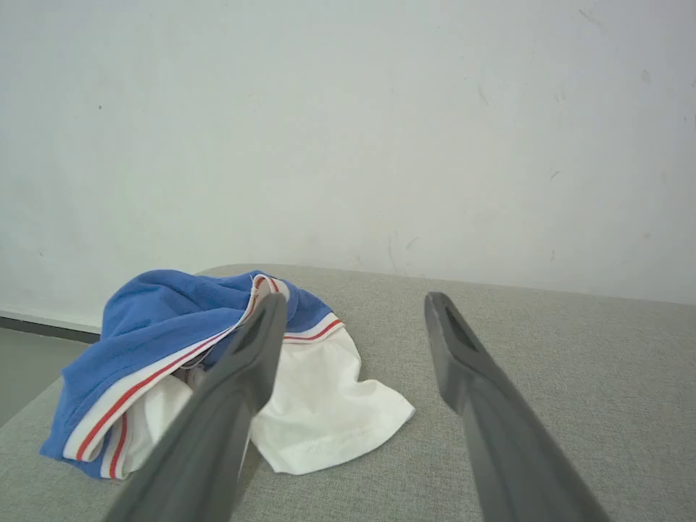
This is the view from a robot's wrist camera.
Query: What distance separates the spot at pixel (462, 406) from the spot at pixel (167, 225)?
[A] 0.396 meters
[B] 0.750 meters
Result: [B]
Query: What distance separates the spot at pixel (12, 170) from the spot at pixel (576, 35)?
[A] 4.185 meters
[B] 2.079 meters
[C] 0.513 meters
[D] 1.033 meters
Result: [D]
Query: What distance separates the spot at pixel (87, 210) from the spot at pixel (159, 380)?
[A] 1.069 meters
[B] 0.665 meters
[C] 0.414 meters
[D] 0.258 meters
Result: [B]
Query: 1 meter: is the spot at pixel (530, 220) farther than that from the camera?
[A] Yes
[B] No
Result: [B]
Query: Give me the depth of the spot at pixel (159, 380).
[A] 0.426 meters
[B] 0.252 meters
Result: [B]
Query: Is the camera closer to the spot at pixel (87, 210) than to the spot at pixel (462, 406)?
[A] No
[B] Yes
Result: [A]
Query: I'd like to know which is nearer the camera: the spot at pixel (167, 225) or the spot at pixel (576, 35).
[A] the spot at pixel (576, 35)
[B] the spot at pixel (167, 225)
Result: [A]
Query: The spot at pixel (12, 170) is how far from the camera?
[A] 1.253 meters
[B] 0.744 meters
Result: [B]
